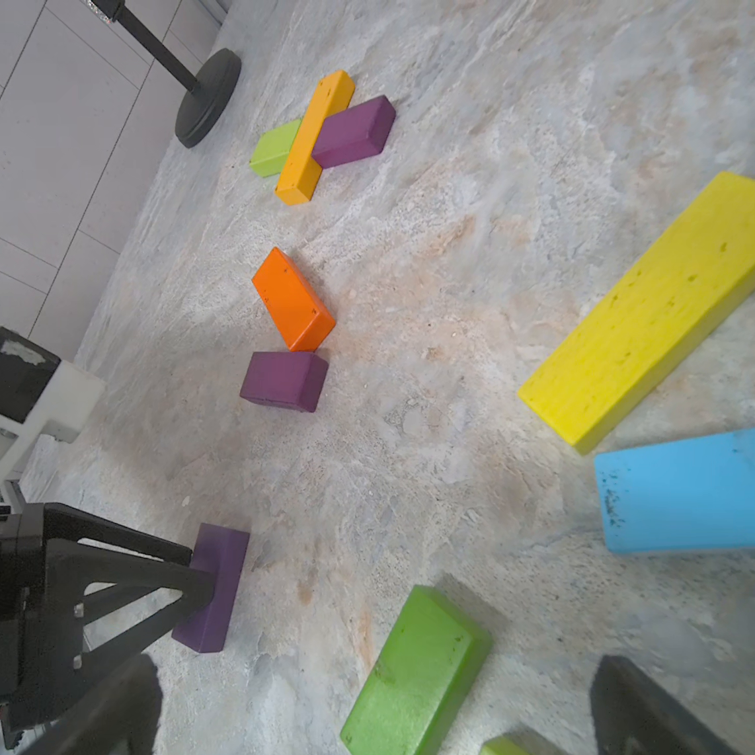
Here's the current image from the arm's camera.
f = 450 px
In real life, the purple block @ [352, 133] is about 6.2 cm long.
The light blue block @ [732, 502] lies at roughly 11.7 cm from the camera.
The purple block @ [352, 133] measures 3.6 cm across.
